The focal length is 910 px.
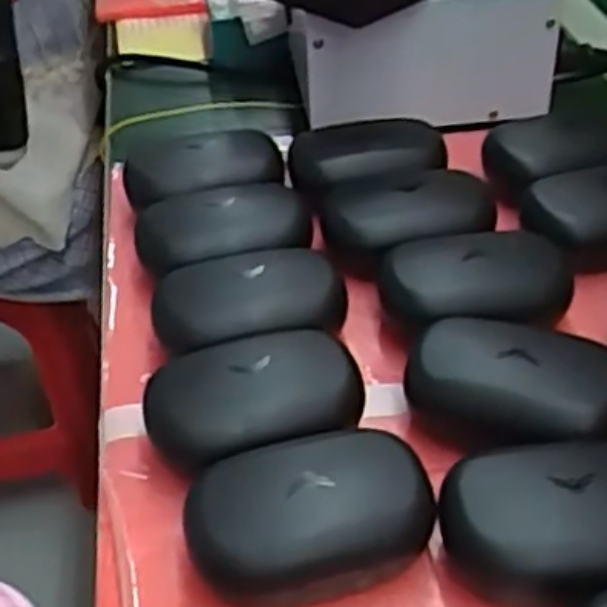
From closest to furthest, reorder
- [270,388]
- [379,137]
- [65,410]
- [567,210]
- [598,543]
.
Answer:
[598,543], [270,388], [567,210], [379,137], [65,410]

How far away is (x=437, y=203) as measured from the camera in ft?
1.49

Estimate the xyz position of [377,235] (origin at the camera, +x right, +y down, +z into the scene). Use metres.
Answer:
(0.036, -0.033, 0.447)

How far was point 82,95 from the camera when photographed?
101.0 cm

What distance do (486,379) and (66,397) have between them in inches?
38.05

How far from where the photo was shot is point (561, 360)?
355 mm

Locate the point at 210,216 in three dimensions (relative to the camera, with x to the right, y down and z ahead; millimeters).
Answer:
(-46, -43, 457)

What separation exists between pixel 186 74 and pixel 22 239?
382mm

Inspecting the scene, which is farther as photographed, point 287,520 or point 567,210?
point 567,210

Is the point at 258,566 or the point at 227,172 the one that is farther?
the point at 227,172

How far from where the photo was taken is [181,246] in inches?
17.36

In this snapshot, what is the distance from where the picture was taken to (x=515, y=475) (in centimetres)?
31.3

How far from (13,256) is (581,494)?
2.701ft

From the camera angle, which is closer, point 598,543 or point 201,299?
point 598,543

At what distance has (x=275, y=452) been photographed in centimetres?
32.5

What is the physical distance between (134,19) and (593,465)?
0.61 metres

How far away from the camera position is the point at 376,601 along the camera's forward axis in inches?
12.38

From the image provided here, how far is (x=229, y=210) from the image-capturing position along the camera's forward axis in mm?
457

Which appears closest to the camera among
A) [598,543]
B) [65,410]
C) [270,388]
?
[598,543]

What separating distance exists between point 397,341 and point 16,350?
1308 mm

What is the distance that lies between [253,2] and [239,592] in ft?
1.50

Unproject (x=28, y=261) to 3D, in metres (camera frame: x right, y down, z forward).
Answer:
(-0.304, -0.046, 1.016)

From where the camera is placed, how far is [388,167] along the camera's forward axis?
0.49 metres
